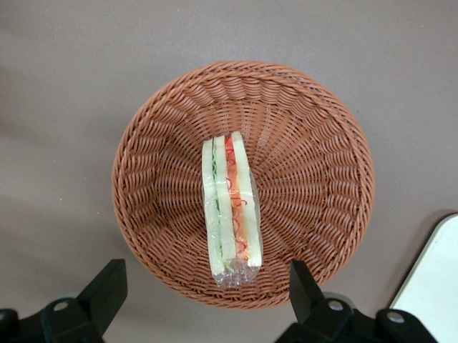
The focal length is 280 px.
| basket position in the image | (314, 143) |
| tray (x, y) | (436, 286) |
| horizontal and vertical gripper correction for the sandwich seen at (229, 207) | right by 1 centimeter, up by 0 centimeters |
